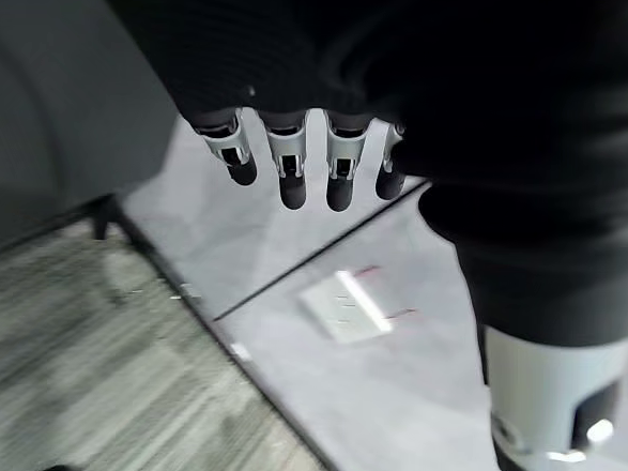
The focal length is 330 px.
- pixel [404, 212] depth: 29.3 cm
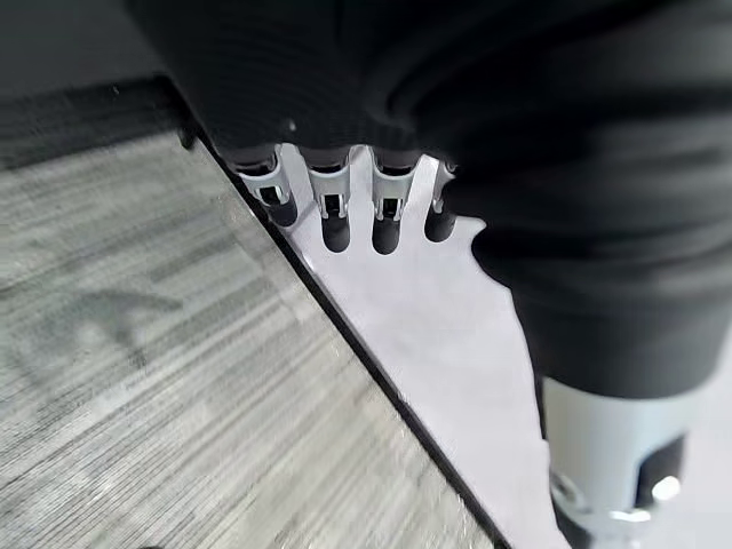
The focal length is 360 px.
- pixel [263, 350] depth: 66.7 cm
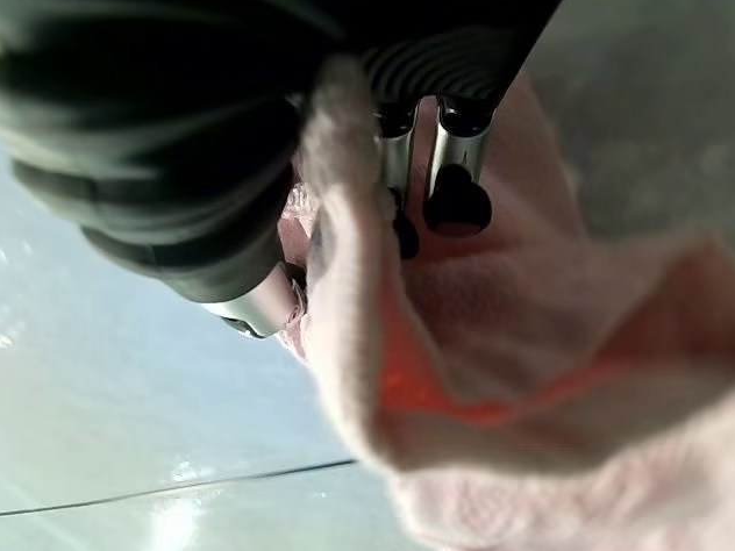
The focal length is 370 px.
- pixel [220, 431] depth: 41.2 cm
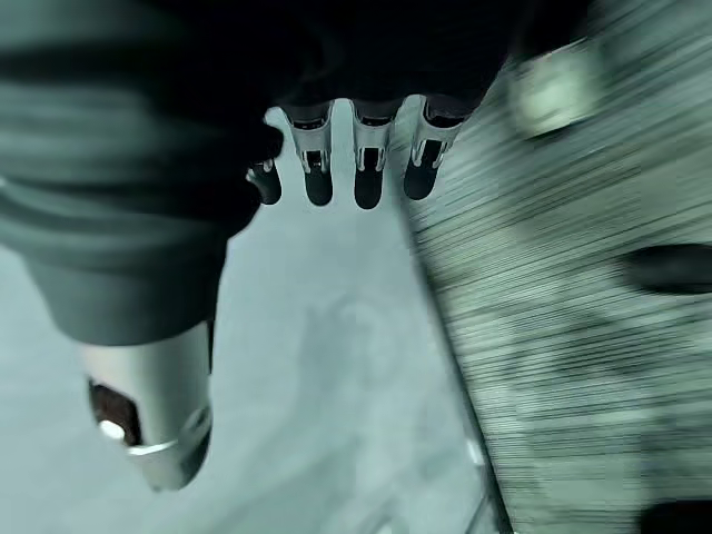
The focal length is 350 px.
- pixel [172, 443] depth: 7.9 cm
